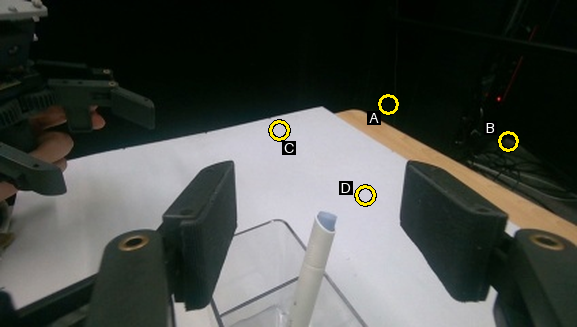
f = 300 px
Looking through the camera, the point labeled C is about 0.53 m away.
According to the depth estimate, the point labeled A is 1.59 m from the camera.
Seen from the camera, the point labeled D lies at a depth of 0.39 m.
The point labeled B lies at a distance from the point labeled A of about 1.17 m.
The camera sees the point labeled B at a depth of 2.10 m.
